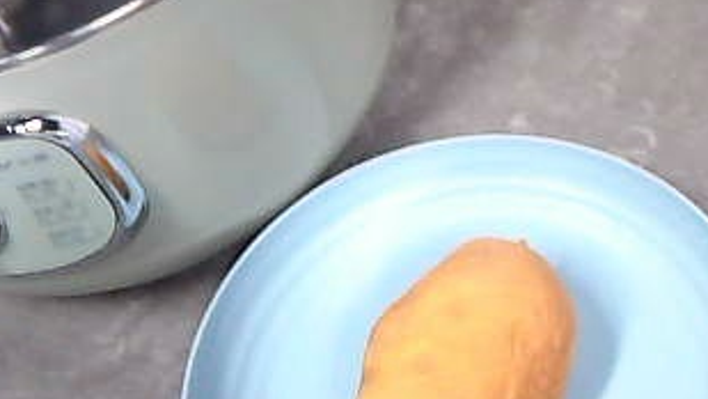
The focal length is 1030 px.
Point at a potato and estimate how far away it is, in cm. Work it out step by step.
Position in the image: (470, 356)
Opposite edges: (366, 347), (564, 386)
Apparent size = √((564 - 366)² + (386 - 347)²) = 202 px
Real size ≈ 6.4 cm
Depth = focal length × real size / apparent size = 1030 × 6.4 / 202 = 32.6 cm
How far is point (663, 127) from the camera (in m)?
0.421
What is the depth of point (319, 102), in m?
0.386
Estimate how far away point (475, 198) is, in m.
0.406
